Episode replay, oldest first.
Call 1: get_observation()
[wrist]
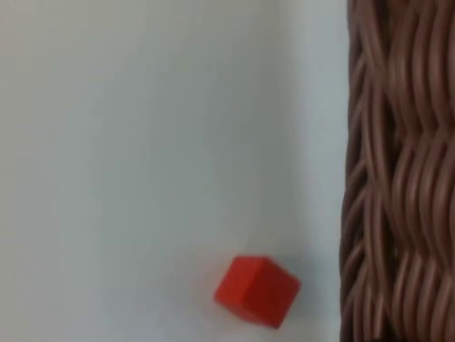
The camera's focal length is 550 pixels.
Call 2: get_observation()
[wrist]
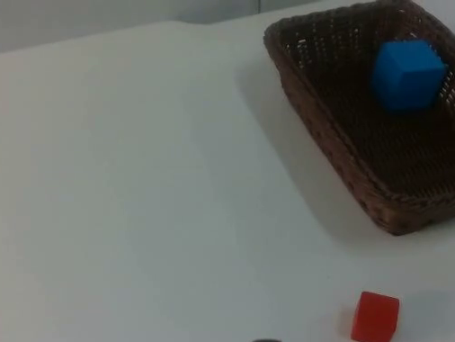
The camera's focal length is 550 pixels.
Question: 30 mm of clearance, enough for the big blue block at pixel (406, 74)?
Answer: no

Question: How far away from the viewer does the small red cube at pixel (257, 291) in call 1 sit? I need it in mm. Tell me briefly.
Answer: The depth is 304 mm.

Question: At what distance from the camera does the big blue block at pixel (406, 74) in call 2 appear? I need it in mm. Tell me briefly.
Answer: Depth: 571 mm.

